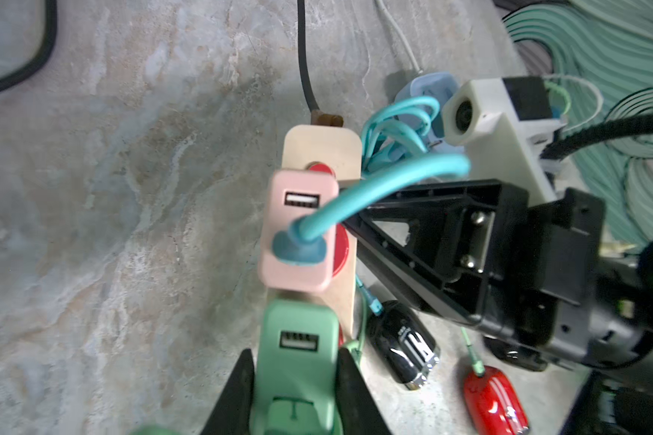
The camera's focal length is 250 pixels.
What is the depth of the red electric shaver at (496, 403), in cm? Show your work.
Actual size ~ 5.0 cm
Opposite edges: (470, 414), (517, 396)
Size in the image = sqrt((517 - 470)**2 + (414 - 396)**2) = 50 px
Depth = focal length * actual size / size in the image = 250 * 5.0 / 50 = 25.0 cm
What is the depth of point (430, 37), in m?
0.368
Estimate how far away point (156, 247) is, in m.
0.204
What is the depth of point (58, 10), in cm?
21.0
